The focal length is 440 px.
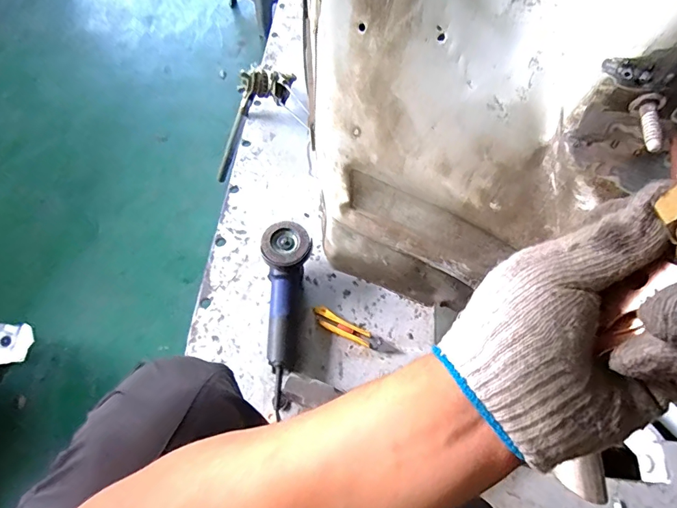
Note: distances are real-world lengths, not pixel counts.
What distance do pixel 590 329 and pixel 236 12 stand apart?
2520 millimetres

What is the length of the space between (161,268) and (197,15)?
1.426 meters

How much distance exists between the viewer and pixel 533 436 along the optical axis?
0.196 meters

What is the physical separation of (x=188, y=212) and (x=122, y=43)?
0.997m

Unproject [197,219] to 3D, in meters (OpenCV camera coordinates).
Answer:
(-0.540, -0.134, 1.692)

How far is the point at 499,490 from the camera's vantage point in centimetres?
76.7

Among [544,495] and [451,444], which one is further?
[544,495]

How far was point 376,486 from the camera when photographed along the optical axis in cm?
21.3

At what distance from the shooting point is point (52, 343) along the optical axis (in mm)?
1429

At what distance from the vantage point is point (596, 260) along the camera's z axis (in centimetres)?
19.7

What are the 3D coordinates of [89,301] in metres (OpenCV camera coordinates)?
(-0.853, 0.164, 1.508)

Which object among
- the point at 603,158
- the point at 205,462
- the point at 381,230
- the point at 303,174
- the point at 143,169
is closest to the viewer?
the point at 603,158

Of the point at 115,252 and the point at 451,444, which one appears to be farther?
the point at 115,252

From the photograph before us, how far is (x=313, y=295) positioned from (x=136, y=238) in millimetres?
992

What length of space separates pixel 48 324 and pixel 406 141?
1.551 m

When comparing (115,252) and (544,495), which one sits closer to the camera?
(544,495)

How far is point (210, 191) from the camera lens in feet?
5.701

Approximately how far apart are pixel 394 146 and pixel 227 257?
29.56 inches

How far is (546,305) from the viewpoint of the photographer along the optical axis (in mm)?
193

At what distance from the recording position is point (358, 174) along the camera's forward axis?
0.343 metres

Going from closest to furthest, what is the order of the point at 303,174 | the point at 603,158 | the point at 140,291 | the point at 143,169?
the point at 603,158 → the point at 303,174 → the point at 140,291 → the point at 143,169

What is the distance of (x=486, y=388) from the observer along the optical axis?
203 mm

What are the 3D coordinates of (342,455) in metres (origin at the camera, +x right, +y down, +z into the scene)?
(0.002, 0.101, 0.221)
